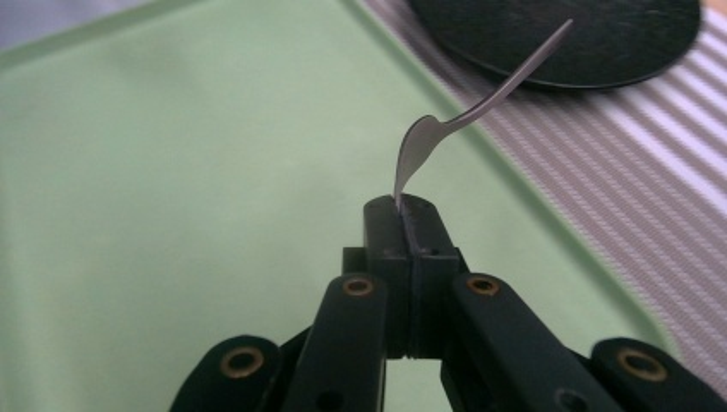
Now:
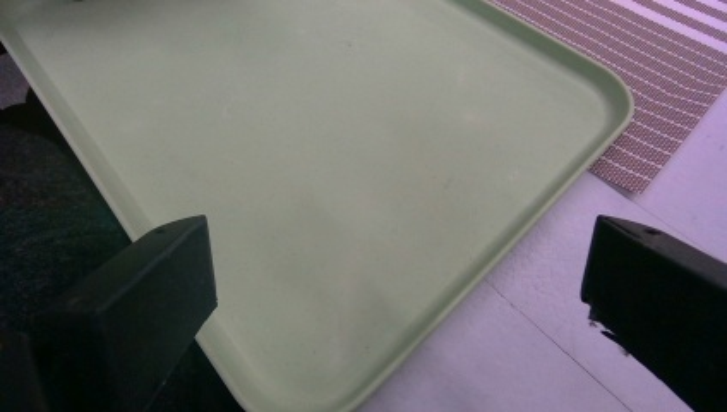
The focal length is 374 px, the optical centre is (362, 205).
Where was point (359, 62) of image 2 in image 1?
[345, 227]
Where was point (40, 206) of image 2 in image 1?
out of view
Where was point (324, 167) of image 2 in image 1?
hidden
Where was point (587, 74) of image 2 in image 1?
[630, 313]
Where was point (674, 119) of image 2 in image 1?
out of view
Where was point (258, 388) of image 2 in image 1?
out of view
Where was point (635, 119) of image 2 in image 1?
hidden
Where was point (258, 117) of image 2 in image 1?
[207, 288]
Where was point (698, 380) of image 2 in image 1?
on the gripper
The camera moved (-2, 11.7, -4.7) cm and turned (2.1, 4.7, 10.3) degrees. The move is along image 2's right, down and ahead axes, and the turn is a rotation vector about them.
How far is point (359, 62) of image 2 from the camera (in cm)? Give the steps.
Match in image 1: (345, 227)
Lens distortion: small
With the camera's turn undone = (345, 227) rotated by (-2.1, -4.7, -10.3) degrees = (320, 246)
Parallax in y = 246 - 62 = 184 px
Pixels from centre = 246 - 205 = 41 px
Depth = (focal length · move down - pixels from centre · move ahead) / parallax = (374 · 11.7 - 41 · (-4.7)) / 184 = (4375.8 - (-192.7)) / 184 = 4568.5 / 184 = 24.8 cm
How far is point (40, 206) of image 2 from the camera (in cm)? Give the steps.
Match in image 1: out of view, so can't triangulate
Depth by eye ≈ 18.9 cm
